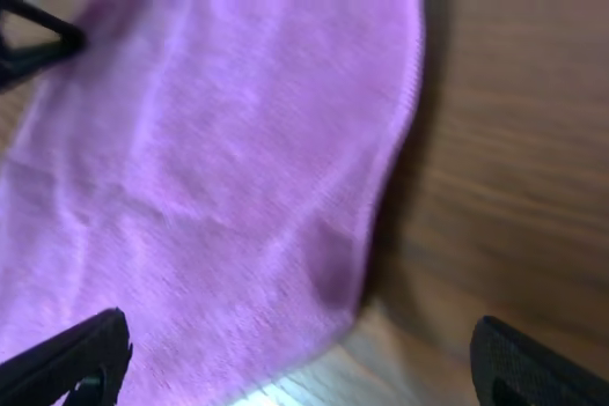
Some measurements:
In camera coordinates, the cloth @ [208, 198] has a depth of 20 cm.
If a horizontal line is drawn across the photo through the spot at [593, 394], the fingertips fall above it.
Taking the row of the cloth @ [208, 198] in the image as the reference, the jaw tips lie below it.
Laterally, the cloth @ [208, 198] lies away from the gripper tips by 5 cm left.
